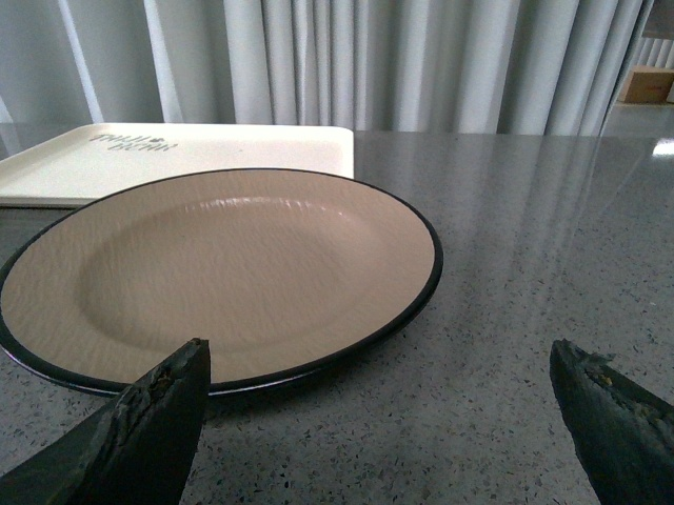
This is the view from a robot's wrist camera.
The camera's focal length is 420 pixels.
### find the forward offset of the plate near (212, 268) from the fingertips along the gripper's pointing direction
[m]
0.147m

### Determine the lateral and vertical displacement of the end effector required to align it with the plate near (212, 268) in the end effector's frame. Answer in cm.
left by 8.7cm; down by 6.7cm

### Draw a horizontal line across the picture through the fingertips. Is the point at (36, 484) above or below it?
below

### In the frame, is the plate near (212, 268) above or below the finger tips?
above

